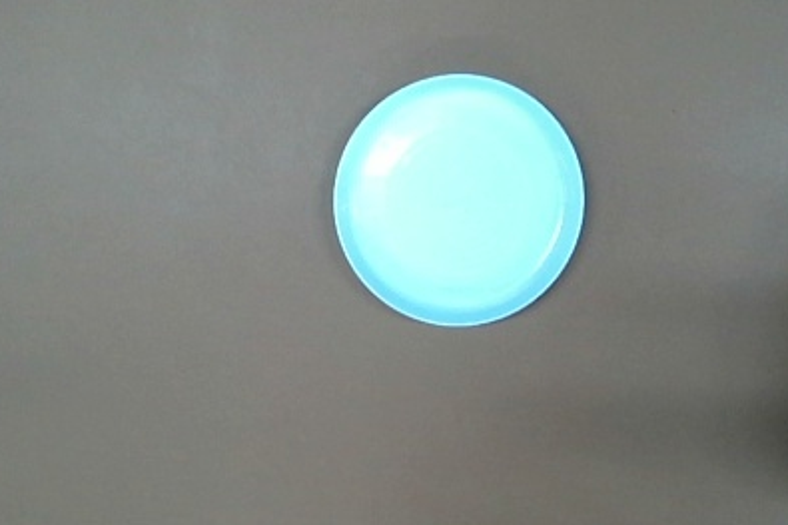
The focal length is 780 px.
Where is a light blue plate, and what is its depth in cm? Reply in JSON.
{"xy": [461, 174], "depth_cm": 58.1}
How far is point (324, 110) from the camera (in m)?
0.59
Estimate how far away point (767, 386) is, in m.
0.59
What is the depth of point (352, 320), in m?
0.61
